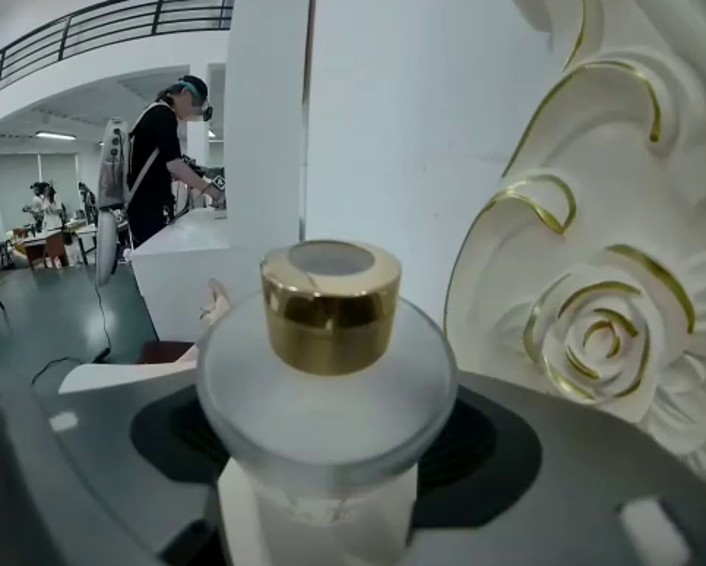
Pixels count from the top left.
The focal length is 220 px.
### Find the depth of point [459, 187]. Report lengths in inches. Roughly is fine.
7

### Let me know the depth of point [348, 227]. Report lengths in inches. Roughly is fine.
17

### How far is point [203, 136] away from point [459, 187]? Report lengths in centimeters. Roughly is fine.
338

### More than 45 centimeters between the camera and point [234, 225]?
yes

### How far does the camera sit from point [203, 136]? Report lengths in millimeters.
2158

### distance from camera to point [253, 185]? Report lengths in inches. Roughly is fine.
26

